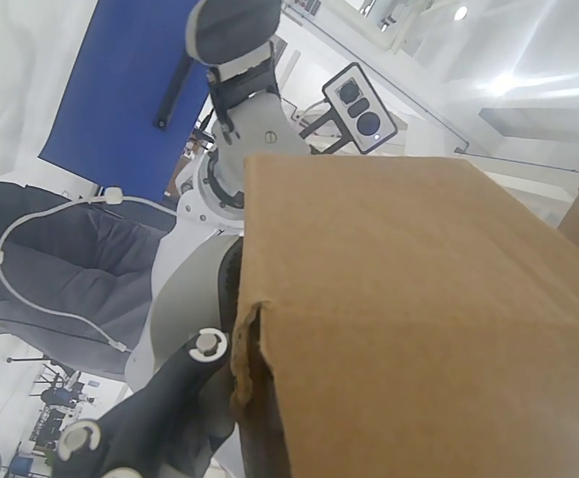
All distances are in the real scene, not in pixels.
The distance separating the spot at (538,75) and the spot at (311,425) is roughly 613.4 cm.
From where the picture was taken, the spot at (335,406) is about 6.1 cm away.
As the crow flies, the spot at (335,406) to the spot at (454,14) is 723.5 cm.
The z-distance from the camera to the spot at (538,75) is 480.7 cm.
